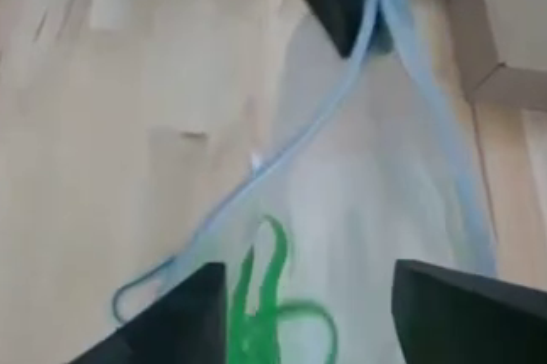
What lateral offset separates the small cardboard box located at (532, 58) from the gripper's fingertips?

right by 7.9 inches

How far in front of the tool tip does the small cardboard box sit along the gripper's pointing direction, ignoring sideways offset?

13.1 inches

